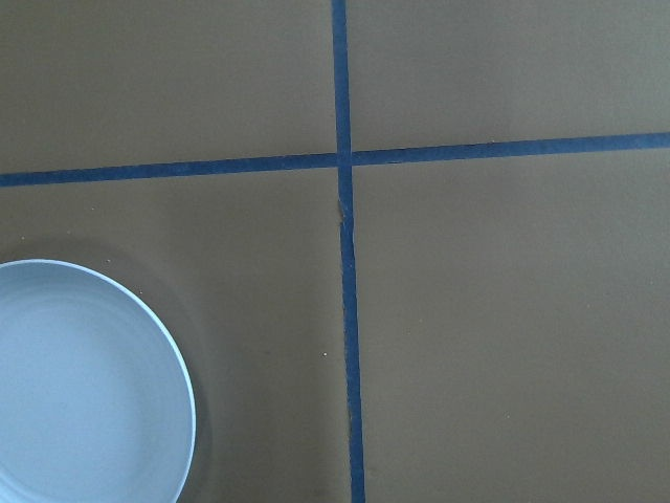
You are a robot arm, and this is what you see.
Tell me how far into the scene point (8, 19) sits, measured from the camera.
About 37.0 centimeters

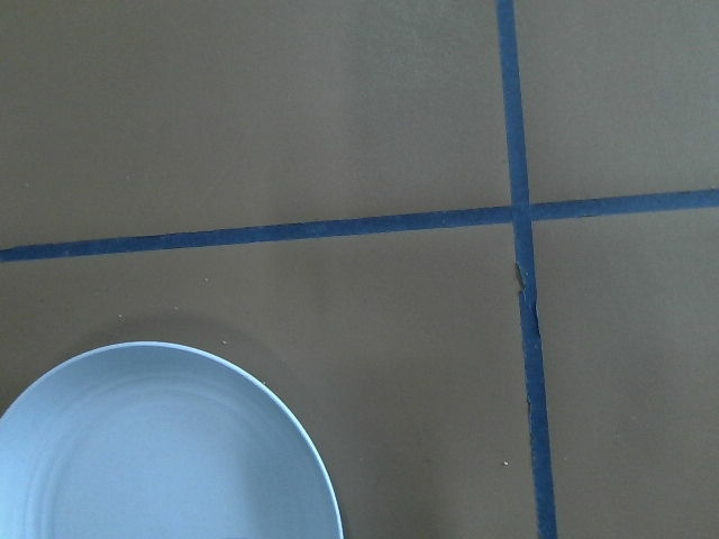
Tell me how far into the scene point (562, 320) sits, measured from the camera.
About 29.8 centimeters

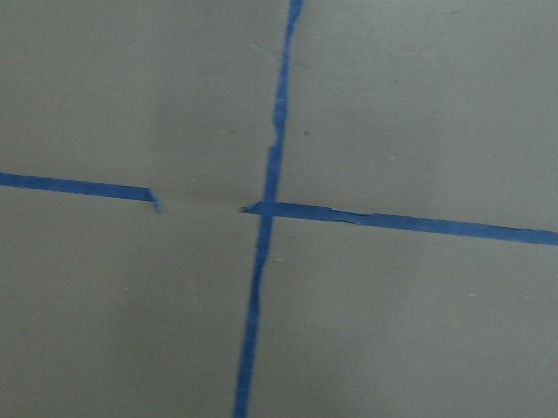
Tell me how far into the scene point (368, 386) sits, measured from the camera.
About 33.6 centimeters

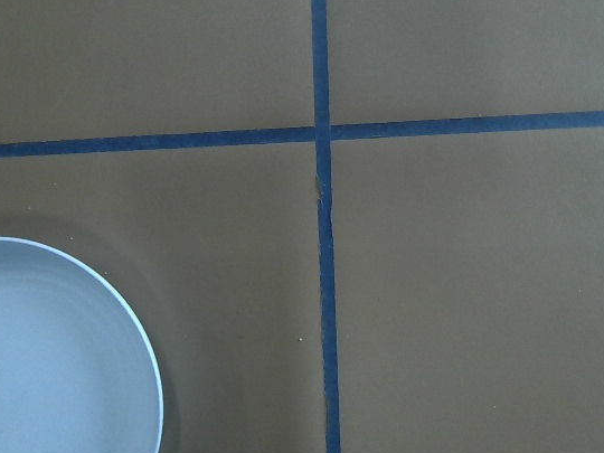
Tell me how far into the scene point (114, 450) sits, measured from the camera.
About 36.9 centimeters

